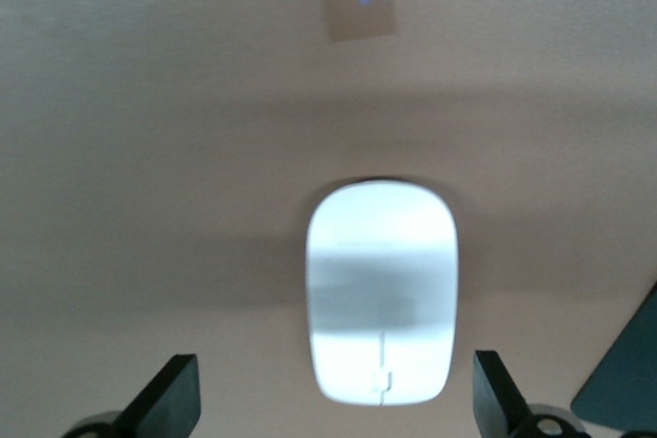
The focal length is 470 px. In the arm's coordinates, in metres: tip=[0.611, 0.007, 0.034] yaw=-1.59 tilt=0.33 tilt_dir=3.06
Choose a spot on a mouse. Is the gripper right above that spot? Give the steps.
Mouse: at (381, 306)
Where the gripper would land: (343, 309)
Gap right in the picture ≈ 0.016 m
Gap up in the picture ≈ 0.001 m
Picture right, in the arm's axes = (cos(yaw), sin(yaw)) = (cos(-1.59), sin(-1.59)) = (-0.019, -1.000)
Picture up, in the arm's axes = (-sin(yaw), cos(yaw)) = (1.000, -0.019)
Move = gap right × picture right + gap up × picture up = 0.016 × (-0.019, -1.000) + 0.001 × (1.000, -0.019) = (0.001, -0.016) m
New position = tip + move = (0.611, 0.007) + (0.001, -0.016) = (0.612, -0.009) m
Length of the move = √(0.001² + (-0.016)²) = 0.016 m
Lined up (within 0.02 m)? 0.016 < 0.02, so yes
